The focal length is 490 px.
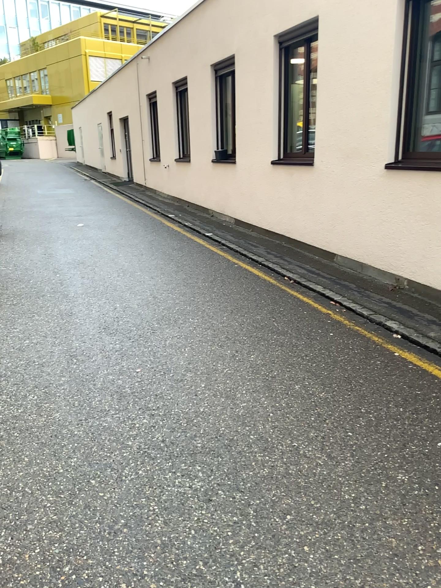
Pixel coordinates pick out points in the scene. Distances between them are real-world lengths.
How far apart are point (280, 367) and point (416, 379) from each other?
0.92 meters

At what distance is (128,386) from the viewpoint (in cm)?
318

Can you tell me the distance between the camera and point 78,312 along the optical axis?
4469mm

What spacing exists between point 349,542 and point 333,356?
1843 mm

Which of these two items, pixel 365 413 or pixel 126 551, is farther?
pixel 365 413

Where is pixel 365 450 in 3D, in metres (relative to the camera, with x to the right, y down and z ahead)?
(0.76, 0.85, 2.55)

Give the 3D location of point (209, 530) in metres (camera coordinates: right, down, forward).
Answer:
(-0.04, 1.00, 2.00)

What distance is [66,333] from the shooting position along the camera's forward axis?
4.01m

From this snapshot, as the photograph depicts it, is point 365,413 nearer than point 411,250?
Yes

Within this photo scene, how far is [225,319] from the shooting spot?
173 inches

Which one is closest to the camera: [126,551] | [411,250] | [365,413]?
[126,551]

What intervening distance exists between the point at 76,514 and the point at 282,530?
0.87m

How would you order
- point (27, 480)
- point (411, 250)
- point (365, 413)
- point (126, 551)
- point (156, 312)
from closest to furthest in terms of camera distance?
point (126, 551) → point (27, 480) → point (365, 413) → point (156, 312) → point (411, 250)

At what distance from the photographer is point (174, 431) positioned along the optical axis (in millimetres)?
2686

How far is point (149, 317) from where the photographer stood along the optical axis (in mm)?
4406

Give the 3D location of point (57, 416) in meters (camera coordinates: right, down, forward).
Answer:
(-0.94, 0.74, 2.82)

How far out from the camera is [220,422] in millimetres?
2779

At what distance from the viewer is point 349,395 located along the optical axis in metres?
3.10

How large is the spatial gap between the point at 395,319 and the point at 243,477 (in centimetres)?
262

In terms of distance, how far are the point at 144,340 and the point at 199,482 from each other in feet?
5.81

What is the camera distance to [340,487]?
7.42 feet

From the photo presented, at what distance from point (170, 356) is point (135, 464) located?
1.27 metres
